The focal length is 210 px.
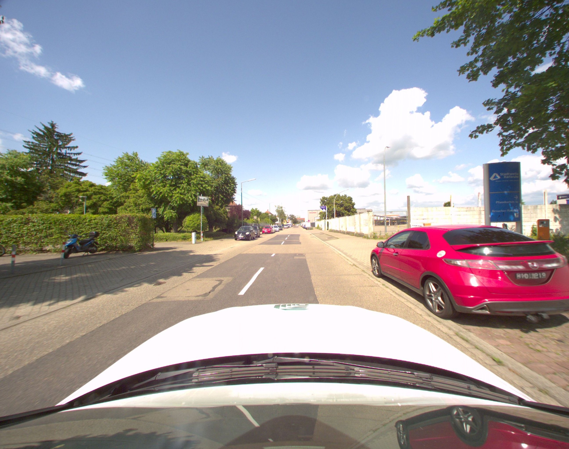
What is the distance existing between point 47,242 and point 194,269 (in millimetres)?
11352

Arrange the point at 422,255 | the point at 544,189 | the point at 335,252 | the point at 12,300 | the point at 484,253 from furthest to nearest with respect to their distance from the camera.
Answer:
the point at 544,189 > the point at 335,252 > the point at 12,300 > the point at 422,255 > the point at 484,253

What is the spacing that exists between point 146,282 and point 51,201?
27688 mm

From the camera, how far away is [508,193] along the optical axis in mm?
7080

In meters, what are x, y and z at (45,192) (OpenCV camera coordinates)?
(-26.37, -3.25, 23.11)

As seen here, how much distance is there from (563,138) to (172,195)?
23581mm

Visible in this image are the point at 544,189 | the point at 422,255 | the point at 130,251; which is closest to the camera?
the point at 422,255

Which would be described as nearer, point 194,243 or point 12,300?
point 12,300

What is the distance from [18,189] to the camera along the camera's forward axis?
2095cm

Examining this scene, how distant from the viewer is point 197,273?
7.15 m

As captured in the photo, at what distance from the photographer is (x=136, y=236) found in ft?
39.7

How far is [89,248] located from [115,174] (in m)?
16.3

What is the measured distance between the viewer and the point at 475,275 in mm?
2977

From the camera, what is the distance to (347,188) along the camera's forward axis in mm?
38609

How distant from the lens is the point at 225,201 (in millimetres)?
29824

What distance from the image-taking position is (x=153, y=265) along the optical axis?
28.5 ft

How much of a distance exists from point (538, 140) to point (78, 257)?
17.1 meters

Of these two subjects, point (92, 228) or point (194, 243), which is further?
point (194, 243)

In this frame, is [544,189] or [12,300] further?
[544,189]

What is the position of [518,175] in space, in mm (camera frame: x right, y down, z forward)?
(7691, -1592, 7114)

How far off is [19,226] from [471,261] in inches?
792

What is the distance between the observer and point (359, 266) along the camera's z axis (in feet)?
24.9

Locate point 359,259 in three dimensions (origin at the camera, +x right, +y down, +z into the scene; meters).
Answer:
(2.95, 1.48, 8.89)
